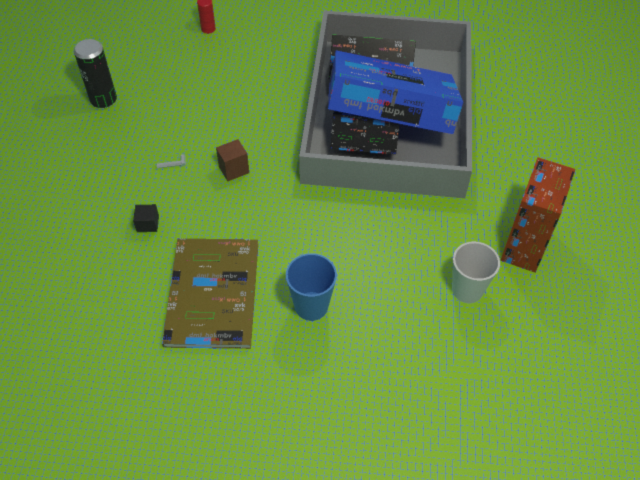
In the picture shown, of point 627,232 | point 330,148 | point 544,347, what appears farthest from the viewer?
point 330,148

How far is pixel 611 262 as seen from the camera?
51.14 inches

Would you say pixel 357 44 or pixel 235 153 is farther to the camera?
pixel 357 44

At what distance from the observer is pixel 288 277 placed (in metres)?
1.174

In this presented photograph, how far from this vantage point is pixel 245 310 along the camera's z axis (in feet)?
4.020

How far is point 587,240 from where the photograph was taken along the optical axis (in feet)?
4.348

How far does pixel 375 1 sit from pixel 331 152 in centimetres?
46.3

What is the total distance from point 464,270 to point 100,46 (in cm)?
77.6

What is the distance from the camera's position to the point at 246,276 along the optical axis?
4.143 ft

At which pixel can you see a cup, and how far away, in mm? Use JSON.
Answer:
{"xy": [473, 266], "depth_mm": 1253}

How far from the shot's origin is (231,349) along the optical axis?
1.199 m

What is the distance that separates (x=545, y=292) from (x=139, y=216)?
2.276ft

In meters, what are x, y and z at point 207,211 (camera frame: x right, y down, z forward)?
(-0.200, -0.051, 1.357)

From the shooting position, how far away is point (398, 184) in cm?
136.6

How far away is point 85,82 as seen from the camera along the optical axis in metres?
1.450

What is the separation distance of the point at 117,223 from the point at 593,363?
0.825 m

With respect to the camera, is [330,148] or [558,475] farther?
[330,148]

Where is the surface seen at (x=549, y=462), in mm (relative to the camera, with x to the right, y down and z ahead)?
(330, 319, 1098)
